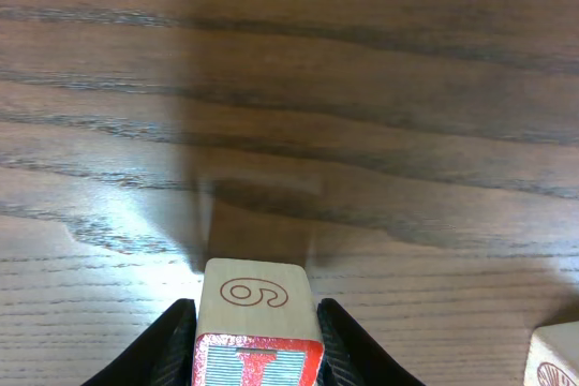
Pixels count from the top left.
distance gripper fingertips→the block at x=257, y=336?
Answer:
The distance from the fingertips to the block at x=257, y=336 is 0.017 m.
